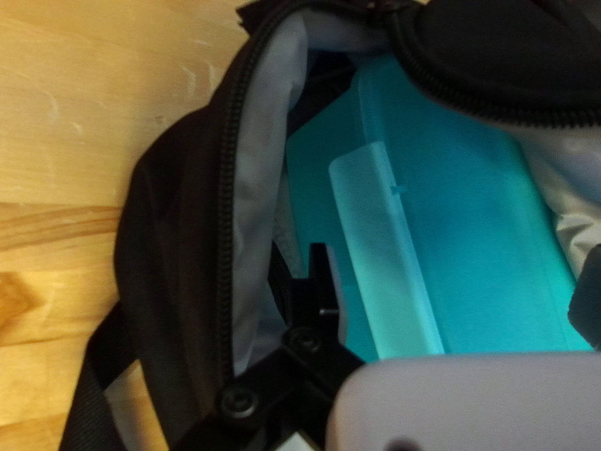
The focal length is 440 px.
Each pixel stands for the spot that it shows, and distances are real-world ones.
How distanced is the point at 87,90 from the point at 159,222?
8.7 centimetres

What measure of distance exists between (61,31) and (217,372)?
0.178 meters

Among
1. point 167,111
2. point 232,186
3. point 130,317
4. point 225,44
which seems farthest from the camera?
point 225,44

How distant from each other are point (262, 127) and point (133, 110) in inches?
4.28

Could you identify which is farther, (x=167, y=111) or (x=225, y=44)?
(x=225, y=44)

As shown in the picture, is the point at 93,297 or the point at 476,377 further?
the point at 93,297

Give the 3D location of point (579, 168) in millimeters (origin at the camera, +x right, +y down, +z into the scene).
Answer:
(85, -17, 141)

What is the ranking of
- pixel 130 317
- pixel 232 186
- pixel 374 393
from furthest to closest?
pixel 130 317
pixel 232 186
pixel 374 393

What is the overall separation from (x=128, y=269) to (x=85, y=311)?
30mm

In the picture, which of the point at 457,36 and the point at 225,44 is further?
the point at 225,44

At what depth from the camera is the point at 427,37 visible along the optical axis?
148mm

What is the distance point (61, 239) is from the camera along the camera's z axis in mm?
177

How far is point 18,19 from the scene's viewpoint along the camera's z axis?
7.37 inches

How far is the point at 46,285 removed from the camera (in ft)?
0.555

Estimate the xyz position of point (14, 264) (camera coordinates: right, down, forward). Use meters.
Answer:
(-0.112, 0.015, 0.164)

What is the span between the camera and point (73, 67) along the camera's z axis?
197mm

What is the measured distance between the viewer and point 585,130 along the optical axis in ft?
0.398

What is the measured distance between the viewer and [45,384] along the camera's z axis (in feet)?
0.528

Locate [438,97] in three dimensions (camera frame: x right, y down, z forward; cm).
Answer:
(4.1, -3.8, 13.5)

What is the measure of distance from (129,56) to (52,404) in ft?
0.536

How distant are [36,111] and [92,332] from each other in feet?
0.322

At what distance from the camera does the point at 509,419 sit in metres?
0.071

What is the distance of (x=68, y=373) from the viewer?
166 millimetres
